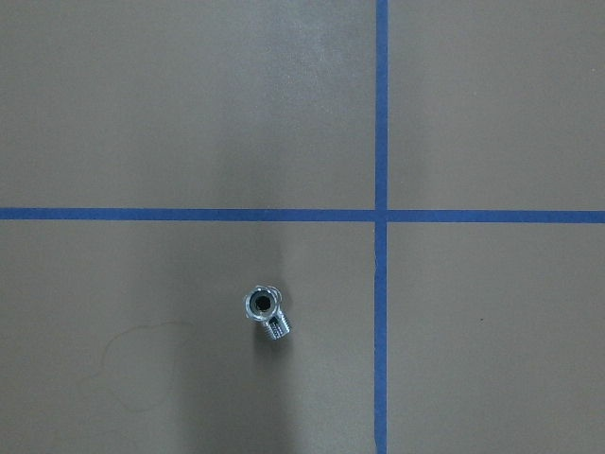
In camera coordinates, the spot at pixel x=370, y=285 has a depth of 36 centimetres.
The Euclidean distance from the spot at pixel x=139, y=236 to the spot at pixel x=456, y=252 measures 26 centimetres.
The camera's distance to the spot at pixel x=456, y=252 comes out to 36 centimetres.
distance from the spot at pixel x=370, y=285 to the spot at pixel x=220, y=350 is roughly 13 centimetres
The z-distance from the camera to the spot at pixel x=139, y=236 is 36 centimetres.
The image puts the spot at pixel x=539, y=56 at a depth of 36 centimetres.
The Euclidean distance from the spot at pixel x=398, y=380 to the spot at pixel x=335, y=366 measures 5 centimetres.
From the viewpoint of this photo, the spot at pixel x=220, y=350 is 36 centimetres away.
